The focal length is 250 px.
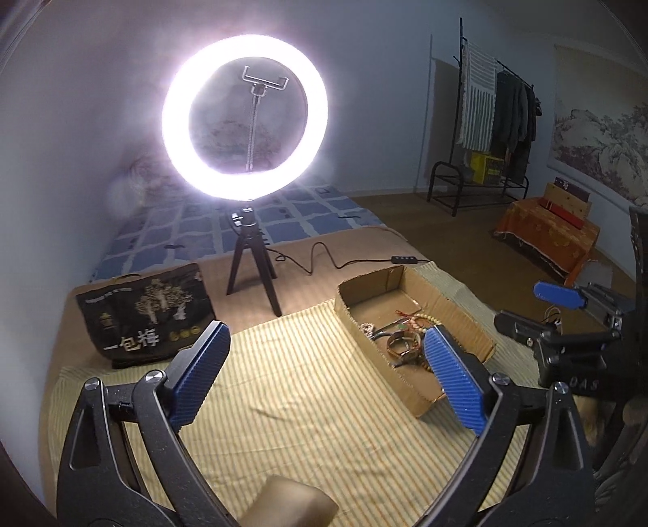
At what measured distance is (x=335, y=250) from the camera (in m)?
0.661

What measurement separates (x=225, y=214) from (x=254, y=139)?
59.4cm

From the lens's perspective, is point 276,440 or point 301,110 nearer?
point 276,440

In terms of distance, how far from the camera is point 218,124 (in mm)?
291

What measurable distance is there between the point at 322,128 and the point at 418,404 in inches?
17.42

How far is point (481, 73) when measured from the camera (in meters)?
1.302

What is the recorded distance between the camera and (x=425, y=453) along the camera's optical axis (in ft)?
0.766

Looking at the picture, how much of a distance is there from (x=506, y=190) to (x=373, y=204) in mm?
2140

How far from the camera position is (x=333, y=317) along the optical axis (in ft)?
1.486

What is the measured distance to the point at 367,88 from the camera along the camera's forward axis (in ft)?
5.089

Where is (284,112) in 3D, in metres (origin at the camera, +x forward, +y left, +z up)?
(0.340, 0.062, 0.223)

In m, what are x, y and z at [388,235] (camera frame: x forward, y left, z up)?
(0.744, -0.194, 0.063)

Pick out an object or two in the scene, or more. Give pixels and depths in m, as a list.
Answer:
- jewelry (401, 345): 0.394 m
- box (456, 311): 0.391 m

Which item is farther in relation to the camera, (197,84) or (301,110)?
(301,110)

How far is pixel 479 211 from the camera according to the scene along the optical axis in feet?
6.221

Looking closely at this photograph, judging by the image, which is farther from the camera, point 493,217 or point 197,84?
point 493,217

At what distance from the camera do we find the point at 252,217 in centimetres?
40.8

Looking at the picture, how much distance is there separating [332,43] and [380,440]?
6.609 feet
